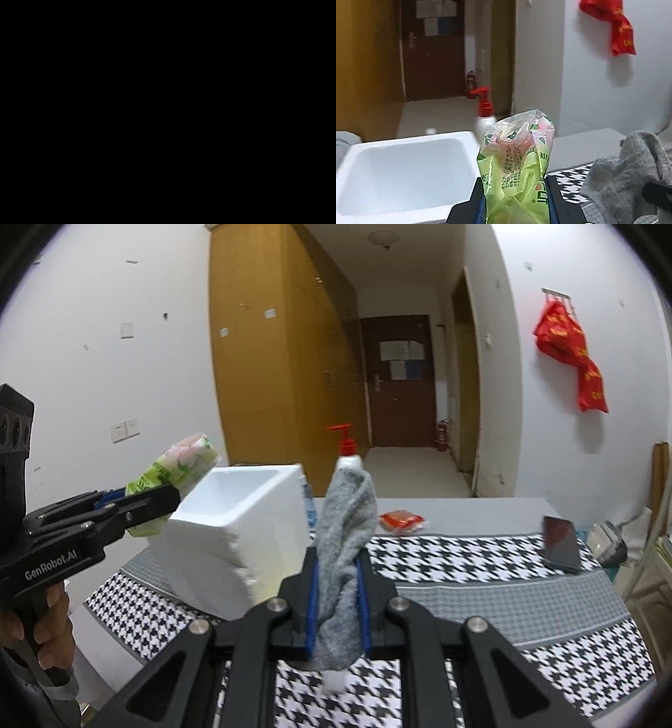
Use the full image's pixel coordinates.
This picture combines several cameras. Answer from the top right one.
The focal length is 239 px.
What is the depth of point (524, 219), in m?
0.10
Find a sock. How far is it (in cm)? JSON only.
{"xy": [626, 181], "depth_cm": 18.3}
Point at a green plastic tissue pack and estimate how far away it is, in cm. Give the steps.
Location: (516, 185)
Edge pixels: (484, 188), (545, 190)
Span in pixels = sqrt((545 - 484)**2 + (190 - 188)**2) = 61 px
Actual span ~ 2.9 cm
Depth = focal length * actual span / span in pixels = 239 * 2.9 / 61 = 11.4 cm
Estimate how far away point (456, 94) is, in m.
3.94
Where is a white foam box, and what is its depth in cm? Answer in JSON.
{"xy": [397, 185], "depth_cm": 30.8}
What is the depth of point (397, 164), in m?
0.30
